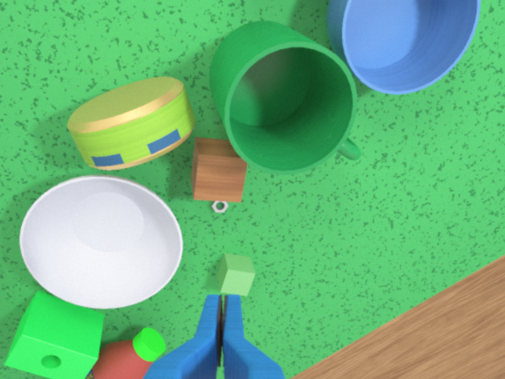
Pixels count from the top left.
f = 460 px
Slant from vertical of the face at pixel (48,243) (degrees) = 43°
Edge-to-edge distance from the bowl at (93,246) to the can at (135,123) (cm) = 1.4 cm
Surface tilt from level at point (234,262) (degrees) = 90°
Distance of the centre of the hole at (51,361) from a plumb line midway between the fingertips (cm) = 22.9 cm
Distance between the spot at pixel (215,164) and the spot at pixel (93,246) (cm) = 14.5 cm
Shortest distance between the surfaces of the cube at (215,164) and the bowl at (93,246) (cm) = 2.0 cm
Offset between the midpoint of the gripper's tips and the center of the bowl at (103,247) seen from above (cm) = 11.1 cm
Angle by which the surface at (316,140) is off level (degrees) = 90°
